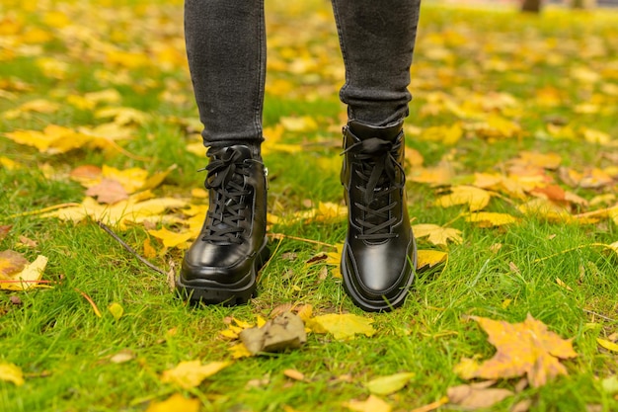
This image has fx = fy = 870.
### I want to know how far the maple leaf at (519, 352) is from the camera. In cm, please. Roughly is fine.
102cm

